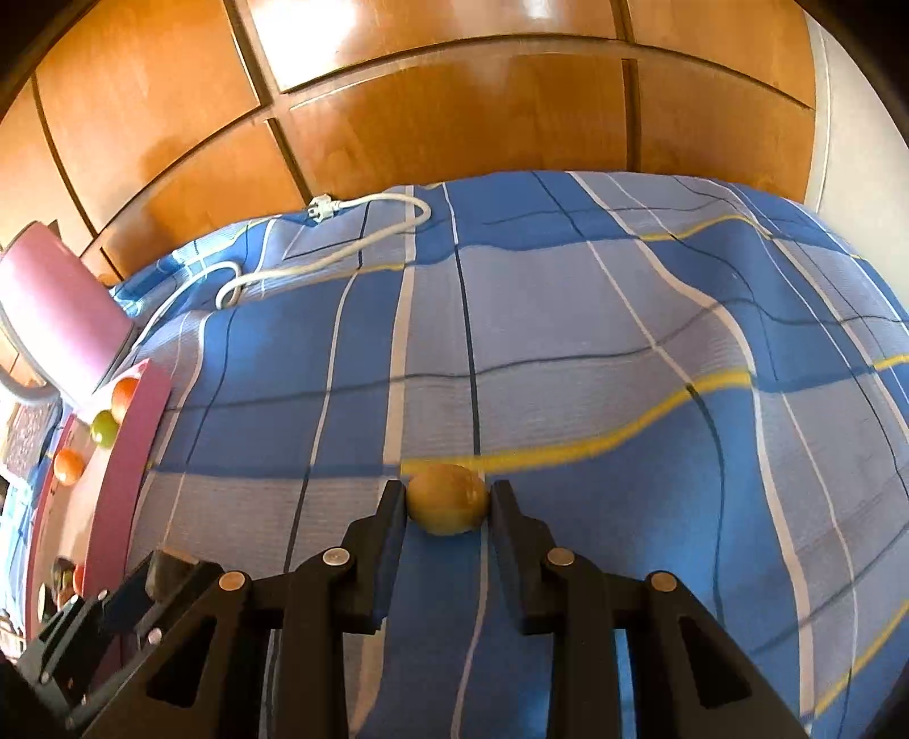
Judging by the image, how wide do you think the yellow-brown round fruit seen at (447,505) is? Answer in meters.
0.027 m
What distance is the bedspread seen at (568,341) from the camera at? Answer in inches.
6.5 in
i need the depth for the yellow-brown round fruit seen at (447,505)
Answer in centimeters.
10.6 cm
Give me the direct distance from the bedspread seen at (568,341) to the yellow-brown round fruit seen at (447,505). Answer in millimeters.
105 mm
